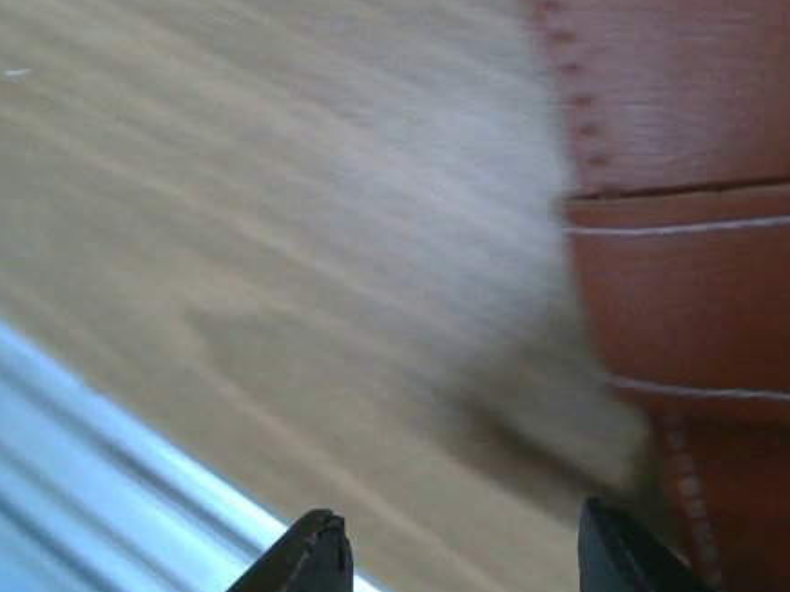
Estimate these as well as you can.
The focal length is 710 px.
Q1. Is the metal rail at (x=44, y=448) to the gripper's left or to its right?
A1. left

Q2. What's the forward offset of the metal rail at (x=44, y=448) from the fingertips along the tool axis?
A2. 69 mm

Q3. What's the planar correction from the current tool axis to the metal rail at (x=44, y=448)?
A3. left: 104 mm, down: 37 mm

